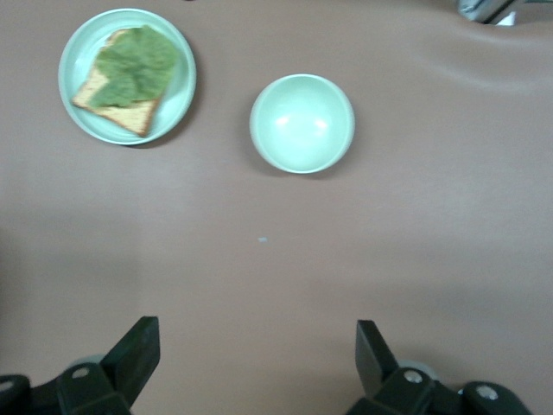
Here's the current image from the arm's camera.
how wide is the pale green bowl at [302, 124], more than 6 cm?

yes

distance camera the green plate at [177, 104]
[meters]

roughly 0.501 m

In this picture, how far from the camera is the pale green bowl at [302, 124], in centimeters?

roughly 49.4 cm

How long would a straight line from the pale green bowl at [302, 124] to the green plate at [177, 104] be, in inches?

roughly 7.5 in

